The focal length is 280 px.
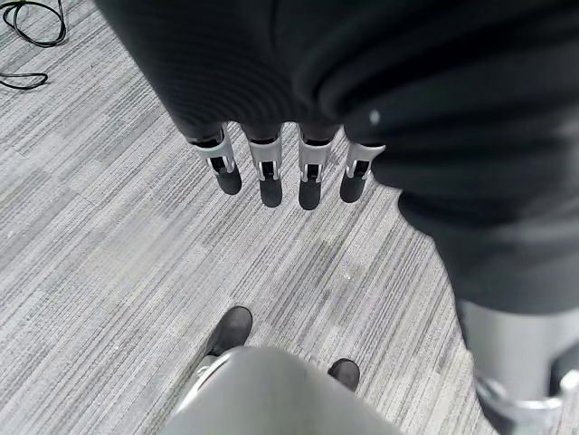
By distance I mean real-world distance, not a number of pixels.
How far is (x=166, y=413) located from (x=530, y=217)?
2.144ft

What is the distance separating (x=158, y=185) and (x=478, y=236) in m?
0.645

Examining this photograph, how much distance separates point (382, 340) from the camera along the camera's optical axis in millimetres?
632

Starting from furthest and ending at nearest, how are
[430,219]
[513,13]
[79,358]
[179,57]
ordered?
[79,358], [430,219], [179,57], [513,13]

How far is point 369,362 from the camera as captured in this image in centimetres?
61.4

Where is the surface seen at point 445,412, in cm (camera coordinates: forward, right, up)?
(63.3, 33.3, -39.7)

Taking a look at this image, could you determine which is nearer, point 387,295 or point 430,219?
point 430,219

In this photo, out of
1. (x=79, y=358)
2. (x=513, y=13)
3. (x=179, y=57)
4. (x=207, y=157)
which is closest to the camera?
(x=513, y=13)

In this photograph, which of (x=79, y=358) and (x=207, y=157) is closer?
(x=207, y=157)

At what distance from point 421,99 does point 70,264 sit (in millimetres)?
692

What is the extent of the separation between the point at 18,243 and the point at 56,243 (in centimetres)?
6.6

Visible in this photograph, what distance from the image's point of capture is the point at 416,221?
0.325 ft

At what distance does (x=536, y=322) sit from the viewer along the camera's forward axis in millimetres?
92

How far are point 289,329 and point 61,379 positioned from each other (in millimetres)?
428

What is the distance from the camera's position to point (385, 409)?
0.601 metres

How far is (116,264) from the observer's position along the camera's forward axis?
575 mm

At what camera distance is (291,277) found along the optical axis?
2.047ft

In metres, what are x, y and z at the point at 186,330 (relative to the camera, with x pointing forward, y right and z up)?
(0.571, -0.218, -0.193)

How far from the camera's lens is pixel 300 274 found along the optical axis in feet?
2.066

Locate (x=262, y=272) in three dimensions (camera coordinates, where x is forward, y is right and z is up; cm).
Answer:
(61.5, -7.1, -8.3)

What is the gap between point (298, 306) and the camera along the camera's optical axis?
0.614m

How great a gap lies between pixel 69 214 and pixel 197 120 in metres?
0.648

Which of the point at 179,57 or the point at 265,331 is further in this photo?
the point at 265,331
